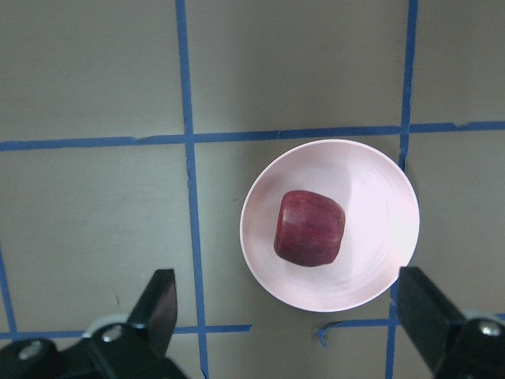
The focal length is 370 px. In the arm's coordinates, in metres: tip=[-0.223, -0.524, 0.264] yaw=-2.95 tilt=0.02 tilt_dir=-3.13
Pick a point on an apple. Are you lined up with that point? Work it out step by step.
Apple: pixel (311, 221)
Where the gripper would land: (269, 176)
Gap right in the picture ~ 0.039 m
Gap up in the picture ~ -0.035 m
Picture right, in the arm's axes = (cos(yaw), sin(yaw)) = (cos(-2.95), sin(-2.95)) = (-0.982, -0.190)
Picture up, in the arm's axes = (-sin(yaw), cos(yaw)) = (0.190, -0.982)
Move = gap right * picture right + gap up * picture up = 0.039 * (-0.982, -0.190) + (-0.035) * (0.190, -0.982) = (-0.045, 0.027) m
New position = tip + move = (-0.223, -0.524) + (-0.045, 0.027) = (-0.268, -0.497) m
Length of the move = sqrt((-0.045)**2 + 0.027**2) = 0.052 m
Lined up (within 0.02 m)? 0.052 >= 0.02, so no
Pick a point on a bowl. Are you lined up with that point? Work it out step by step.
Bowl: pixel (348, 171)
Where the gripper would land: (269, 176)
Gap right in the picture ~ 0.089 m
Gap up in the picture ~ 0.002 m
Picture right, in the arm's axes = (cos(yaw), sin(yaw)) = (cos(-2.95), sin(-2.95)) = (-0.982, -0.190)
Picture up, in the arm's axes = (-sin(yaw), cos(yaw)) = (0.190, -0.982)
Move = gap right * picture right + gap up * picture up = 0.089 * (-0.982, -0.190) + 0.002 * (0.190, -0.982) = (-0.087, -0.019) m
New position = tip + move = (-0.223, -0.524) + (-0.087, -0.019) = (-0.310, -0.543) m
Length of the move = sqrt((-0.087)**2 + (-0.019)**2) = 0.089 m
Lined up (within 0.02 m)? 0.089 >= 0.02, so no
